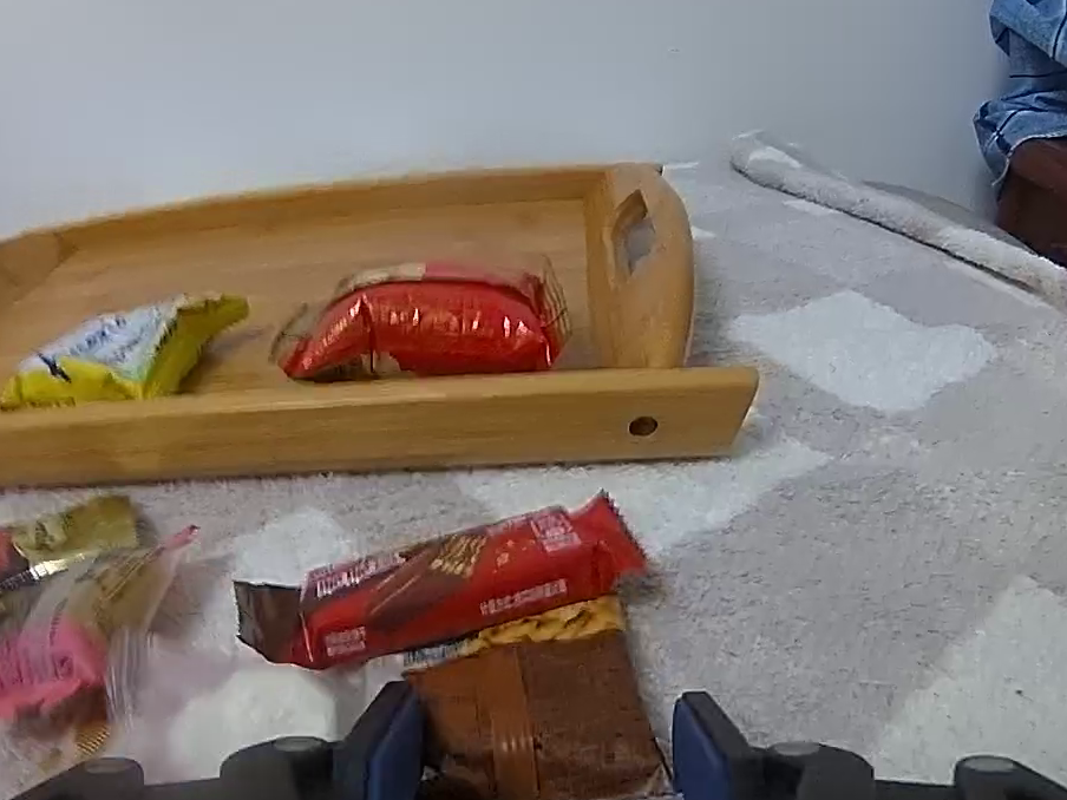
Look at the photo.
Operator: Tell me how long the red wafer bar near [438, 590] is, end to end.
Robot: 91 mm
Operator: As seen in the photo, which lies farther from the camera: the red wafer bar near [438, 590] or the wooden tray?
Robot: The wooden tray
Operator: what is distance between the wooden tray near [628, 314] and the red foil pack near [418, 319]
Robot: 72 mm
